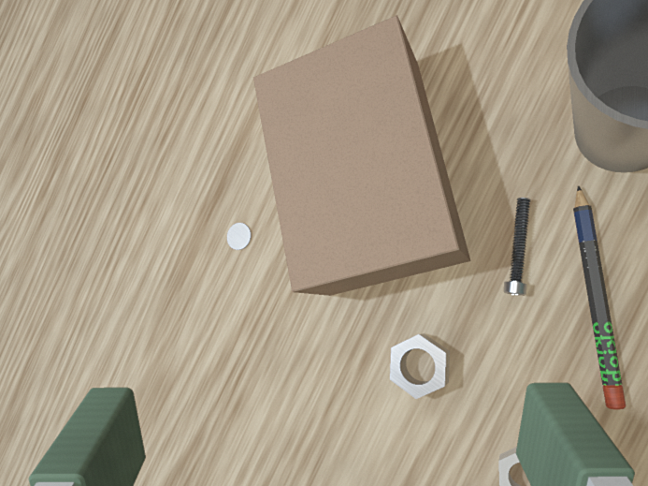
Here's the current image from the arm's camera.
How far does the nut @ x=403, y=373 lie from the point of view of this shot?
0.292 m.
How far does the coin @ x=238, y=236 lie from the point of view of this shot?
0.361 m.
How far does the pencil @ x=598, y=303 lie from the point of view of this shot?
0.261 m.
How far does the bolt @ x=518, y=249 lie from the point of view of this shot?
0.280 m.
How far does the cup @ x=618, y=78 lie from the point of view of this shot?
0.267 m.
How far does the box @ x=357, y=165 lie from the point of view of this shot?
0.270 m.
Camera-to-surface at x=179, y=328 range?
0.373 m.
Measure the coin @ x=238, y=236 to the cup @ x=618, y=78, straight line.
0.258 m.
